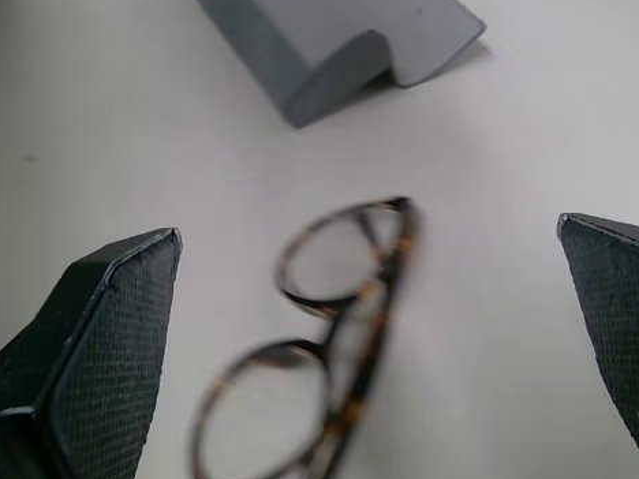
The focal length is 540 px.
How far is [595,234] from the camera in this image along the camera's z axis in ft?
0.296

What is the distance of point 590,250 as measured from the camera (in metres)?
0.092

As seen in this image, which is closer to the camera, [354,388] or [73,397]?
[73,397]

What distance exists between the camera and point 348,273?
202 millimetres

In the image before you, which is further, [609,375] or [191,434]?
[191,434]

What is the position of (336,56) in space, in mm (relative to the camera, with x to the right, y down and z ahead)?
(7, -79, 229)

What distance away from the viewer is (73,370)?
6.1 cm

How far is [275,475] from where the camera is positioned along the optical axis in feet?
0.527

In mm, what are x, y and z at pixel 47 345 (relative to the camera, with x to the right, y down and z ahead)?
(-31, 12, 62)

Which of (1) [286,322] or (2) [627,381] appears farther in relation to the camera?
(1) [286,322]

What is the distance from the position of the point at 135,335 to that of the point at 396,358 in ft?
0.394

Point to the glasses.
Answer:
[311,356]

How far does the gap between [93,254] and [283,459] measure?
10.7 cm

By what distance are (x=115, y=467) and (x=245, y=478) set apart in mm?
97

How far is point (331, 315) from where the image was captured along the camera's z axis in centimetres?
19.2

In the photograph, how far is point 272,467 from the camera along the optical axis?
16.2cm

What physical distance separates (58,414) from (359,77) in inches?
8.55

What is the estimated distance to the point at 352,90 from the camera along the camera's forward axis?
0.830ft
